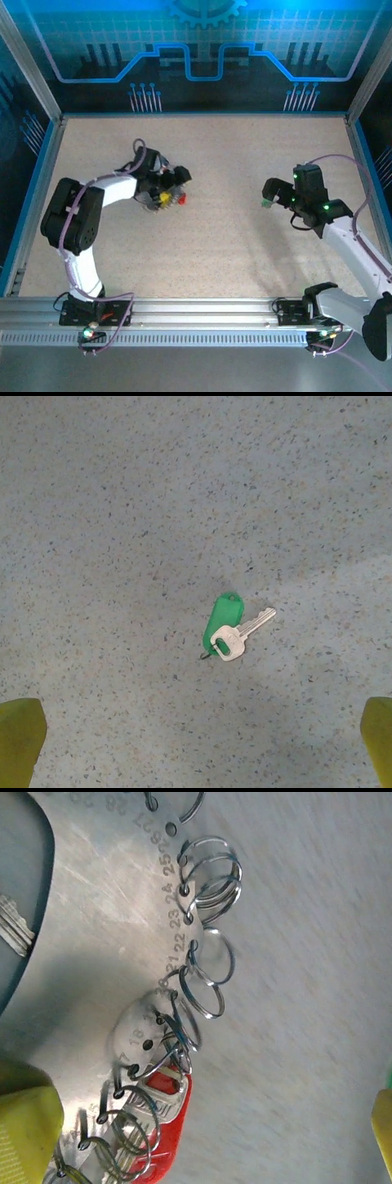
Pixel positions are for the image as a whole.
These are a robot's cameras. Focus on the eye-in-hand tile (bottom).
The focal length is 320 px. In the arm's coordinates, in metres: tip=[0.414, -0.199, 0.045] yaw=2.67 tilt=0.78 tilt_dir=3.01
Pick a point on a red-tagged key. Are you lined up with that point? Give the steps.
Red-tagged key: at (168, 1115)
Going straight down, the gripper lands at: (157, 1067)
Error right in the picture: about 0.002 m
Error up in the picture: about -0.019 m
Picture right, in the arm's axes = (cos(yaw), sin(yaw)) = (cos(2.67), sin(2.67)) = (-0.891, 0.454)
Picture up, in the arm's axes = (-sin(yaw), cos(yaw)) = (-0.454, -0.891)
Move = error right * picture right + error up * picture up = 0.002 * (-0.891, 0.454) + (-0.019) * (-0.454, -0.891) = (0.007, 0.018) m
Target = tip + move = (0.414, -0.199) + (0.007, 0.018) = (0.421, -0.181) m
Length of the move = sqrt(0.007^2 + 0.018^2) = 0.019 m
Lined up (within 0.02 m)? 0.019 < 0.02, so yes
